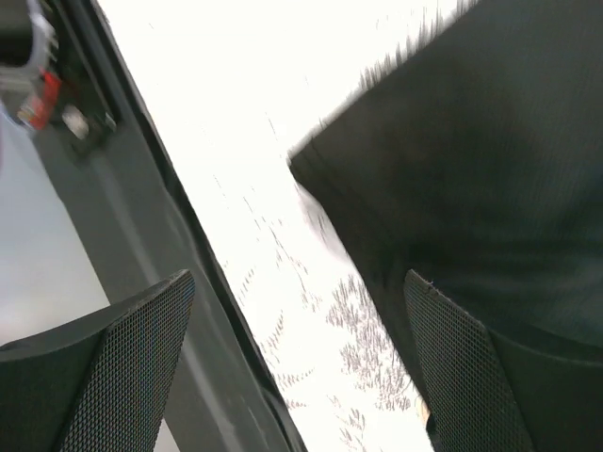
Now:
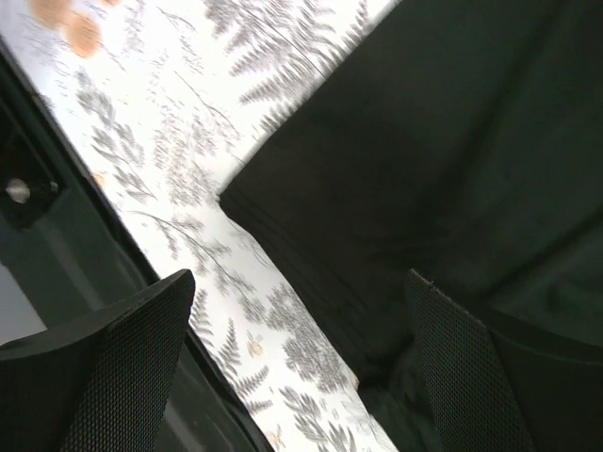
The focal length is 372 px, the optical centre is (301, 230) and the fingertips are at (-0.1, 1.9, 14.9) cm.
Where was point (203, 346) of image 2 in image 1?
[246, 326]
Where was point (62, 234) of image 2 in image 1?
[116, 176]
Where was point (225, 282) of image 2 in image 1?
[280, 258]
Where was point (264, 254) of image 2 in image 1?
[332, 232]
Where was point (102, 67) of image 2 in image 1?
out of view
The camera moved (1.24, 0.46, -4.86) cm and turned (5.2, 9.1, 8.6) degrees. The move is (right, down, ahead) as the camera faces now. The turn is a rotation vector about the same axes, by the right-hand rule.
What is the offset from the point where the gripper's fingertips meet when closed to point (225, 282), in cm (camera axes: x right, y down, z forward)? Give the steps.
Same point in image 1: (280, 258)
Lens distortion: small
With the camera's turn undone = (280, 258) rotated by (-5.2, -9.1, -8.6) degrees = (226, 301)
Shift in y = 301 − 282 = 19 px
Pixels from centre = 301 − 230 = 71 px
Depth = (focal length × move down − pixels from centre × move ahead) ÷ shift = (372 × 0.46 − 71 × (-4.86)) ÷ 19 = (171.12 − (-345.06)) ÷ 19 = 516.18 ÷ 19 = 27.2 cm
Right of the camera = (x − centre x) × depth ÷ focal length = (225 − 301) × 27.2 ÷ 372 = -5.6 cm
Down from the camera = (y − centre y) × depth ÷ focal length = (282 − 230) × 27.2 ÷ 372 = 3.8 cm
From the fingertips = (right, down, depth) − fingertips = (-5.6, 3.8, 27.2) − (-0.1, 1.9, 14.9) = (-5.5, 1.9, 12.3) cm
Would closing now pinch that exact spot? no
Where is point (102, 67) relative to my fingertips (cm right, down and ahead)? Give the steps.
Same point in image 1: out of view, so can't triangulate
Depth ≈ 26.3 cm
Right of the camera ≈ -14.3 cm
Down from the camera ≈ -11.7 cm
From the fingertips = (right, down, depth) − fingertips = (-14.3, -11.7, 26.3) − (-0.1, 1.9, 14.9) = (-14.2, -13.6, 11.4) cm
Would closing now pinch that exact spot? no
